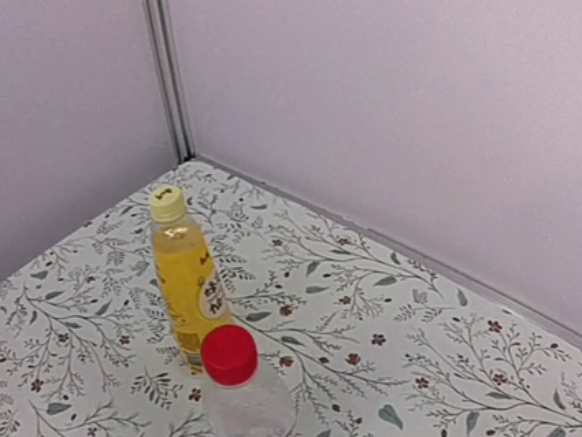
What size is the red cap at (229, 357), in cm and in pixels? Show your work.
True size ≈ 3.4 cm
Edge pixels: (229, 325), (229, 385)
Size in the image = 385 − 325 = 60 px
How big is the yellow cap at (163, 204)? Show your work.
True size ≈ 2.8 cm
Edge pixels: (149, 204), (184, 204)
Size in the image = 184 − 149 = 35 px
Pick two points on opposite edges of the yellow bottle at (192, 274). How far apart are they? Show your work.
True size ≈ 5.1 cm
Edge pixels: (160, 285), (213, 268)
Size in the image = √((213 − 160)² + (285 − 268)²) = 56 px
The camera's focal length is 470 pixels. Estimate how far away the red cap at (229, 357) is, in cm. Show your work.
Depth = focal length × true size ÷ size in the image = 470 × 3.4 ÷ 60 = 26.6 cm
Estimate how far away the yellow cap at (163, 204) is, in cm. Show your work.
Depth = focal length × true size ÷ size in the image = 470 × 2.8 ÷ 35 = 37.6 cm
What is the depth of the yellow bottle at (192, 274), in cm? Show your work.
Depth = focal length × true size ÷ size in the image = 470 × 5.1 ÷ 56 = 42.8 cm
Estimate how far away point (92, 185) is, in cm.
77.3
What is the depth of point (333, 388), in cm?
48.6
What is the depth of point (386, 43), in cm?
47.7
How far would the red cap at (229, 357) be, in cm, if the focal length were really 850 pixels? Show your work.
Depth = focal length × true size ÷ size in the image = 850 × 3.4 ÷ 60 = 48.2 cm
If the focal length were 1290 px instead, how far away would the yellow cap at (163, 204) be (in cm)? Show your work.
Depth = focal length × true size ÷ size in the image = 1290 × 2.8 ÷ 35 = 103.2 cm
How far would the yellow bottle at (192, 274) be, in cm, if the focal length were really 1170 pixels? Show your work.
Depth = focal length × true size ÷ size in the image = 1170 × 5.1 ÷ 56 = 106.6 cm
